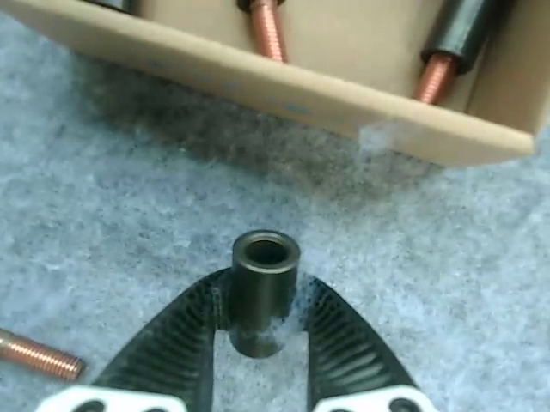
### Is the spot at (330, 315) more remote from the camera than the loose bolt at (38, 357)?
No.

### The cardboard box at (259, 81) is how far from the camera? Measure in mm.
About 102 mm.

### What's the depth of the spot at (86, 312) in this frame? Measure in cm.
About 15.0 cm.

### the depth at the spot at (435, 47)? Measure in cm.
About 12.9 cm.

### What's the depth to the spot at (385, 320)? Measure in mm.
About 145 mm.

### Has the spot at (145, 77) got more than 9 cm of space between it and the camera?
Yes.

